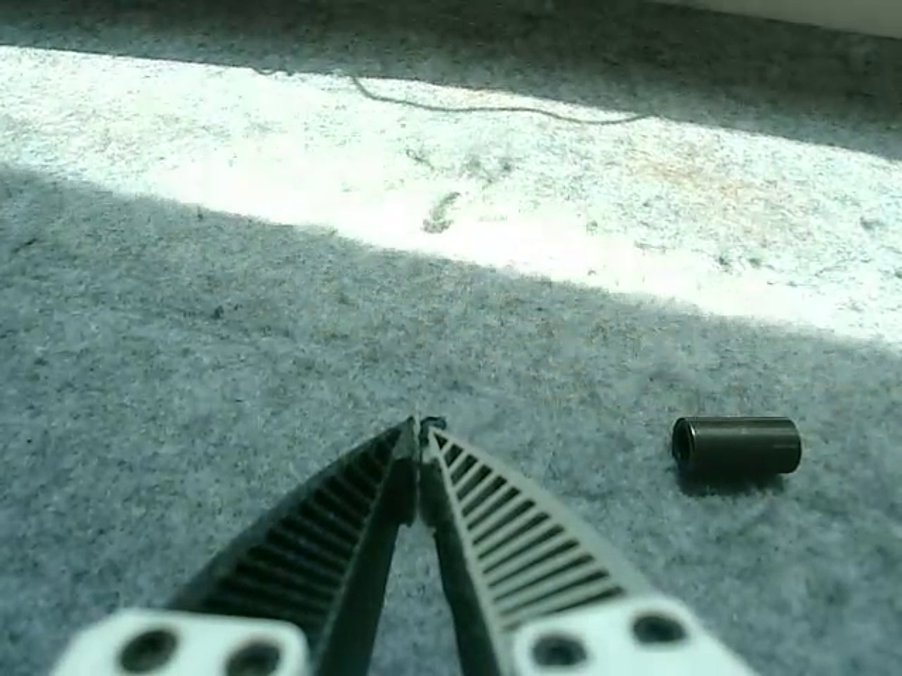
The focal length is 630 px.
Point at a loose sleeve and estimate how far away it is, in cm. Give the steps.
Pixel: (737, 444)
Endpoints: (736, 417), (736, 478)
Size in the image = 478 - 417 = 61 px
Actual size ≈ 1.9 cm
Depth = focal length × actual size / size in the image = 630 × 1.9 / 61 = 19.6 cm
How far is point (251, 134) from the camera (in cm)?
30.2
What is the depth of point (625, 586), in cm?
8.2
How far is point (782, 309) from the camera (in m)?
0.248
